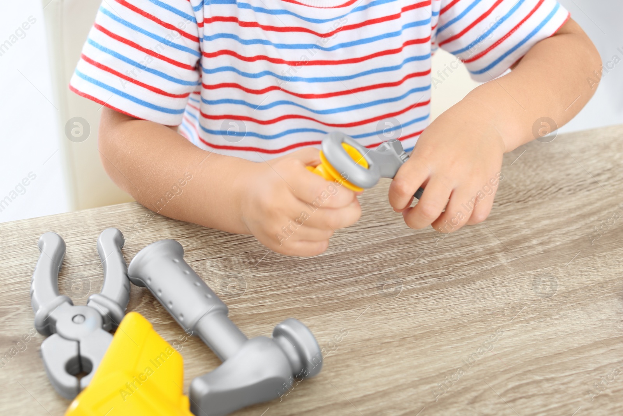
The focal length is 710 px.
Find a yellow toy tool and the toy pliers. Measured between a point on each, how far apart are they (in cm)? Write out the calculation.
Yellow toy tool: at (359, 161), depth ~ 57.0 cm
Toy pliers: at (78, 321), depth ~ 55.9 cm
Gap in the image plane ~ 25.6 cm
Depth gap = 57.0 - 55.9 = 1.1 cm
Straight-line distance = sqrt(gap in the image plane**2 + depth gap**2) = sqrt(25.6**2 + 1.1**2) = 25.6 cm
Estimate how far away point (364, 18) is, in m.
0.837
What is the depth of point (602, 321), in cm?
62.1
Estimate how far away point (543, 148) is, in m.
0.818
